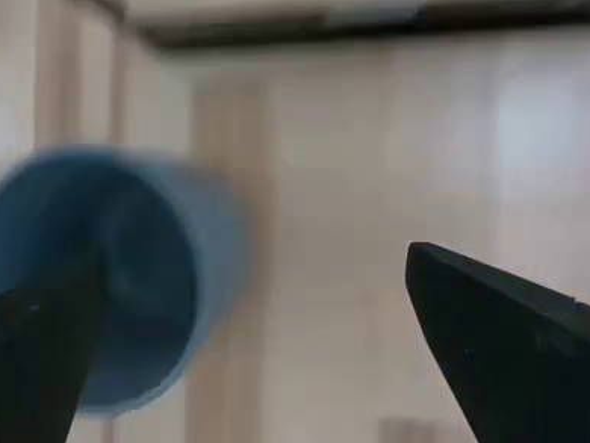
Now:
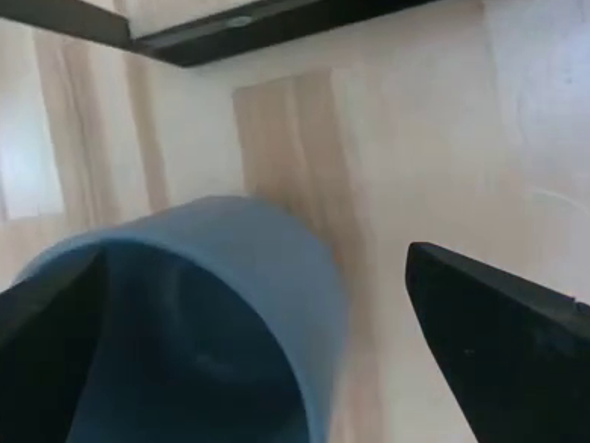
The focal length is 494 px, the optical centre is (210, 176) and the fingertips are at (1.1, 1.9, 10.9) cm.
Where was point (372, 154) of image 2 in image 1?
[289, 151]
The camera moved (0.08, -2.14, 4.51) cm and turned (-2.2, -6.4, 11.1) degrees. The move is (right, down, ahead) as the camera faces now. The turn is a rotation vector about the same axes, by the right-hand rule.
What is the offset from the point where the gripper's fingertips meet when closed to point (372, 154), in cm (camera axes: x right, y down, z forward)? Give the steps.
In image 1: (289, 151)
Lens distortion: small
Corrected for the turn = (289, 151) rotated by (2.2, 6.4, -11.1) degrees = (338, 111)
Parallax in y = 111 - 154 = -43 px
Pixels from centre = 111 - 176 = -65 px
Depth = (focal length * move down - pixels from centre * move ahead) / parallax = (494 * (-2.14) - (-65) * 4.51) / (-43) = (-1057.16 - (-293.15)) / (-43) = -764.01 / (-43) = 17.8 cm
Right of the camera = (x - centre x) * depth / focal length = (372 - 210) * 17.8 / 494 = 5.8 cm
Down from the camera = (y - centre y) * depth / focal length = (154 - 176) * 17.8 / 494 = -0.8 cm
From the fingertips = (right, down, depth) - fingertips = (5.8, -0.8, 17.8) - (1.1, 1.9, 10.9) = (4.7, -2.7, 6.9) cm
Would the fingertips close on that exact spot? no
